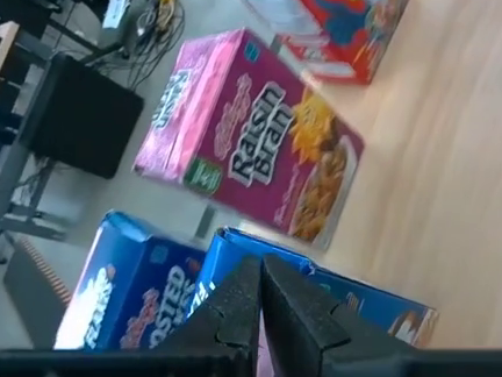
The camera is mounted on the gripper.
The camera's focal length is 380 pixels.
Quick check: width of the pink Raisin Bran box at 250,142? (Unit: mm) 69 mm.
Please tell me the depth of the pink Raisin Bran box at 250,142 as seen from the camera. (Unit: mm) 170 mm.
